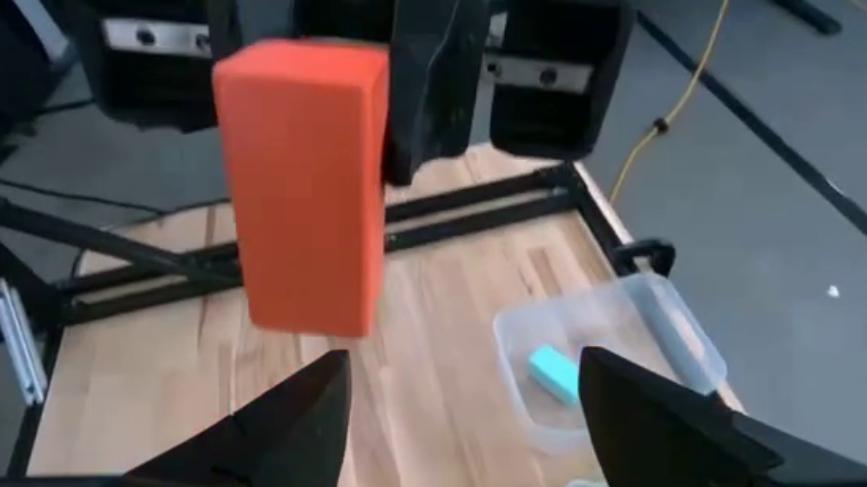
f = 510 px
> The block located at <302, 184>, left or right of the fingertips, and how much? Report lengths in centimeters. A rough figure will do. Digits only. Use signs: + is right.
-4
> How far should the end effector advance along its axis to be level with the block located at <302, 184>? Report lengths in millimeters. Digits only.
23
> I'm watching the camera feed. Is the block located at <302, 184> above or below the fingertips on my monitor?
above
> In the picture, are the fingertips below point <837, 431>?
no
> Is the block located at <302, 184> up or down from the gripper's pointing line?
up
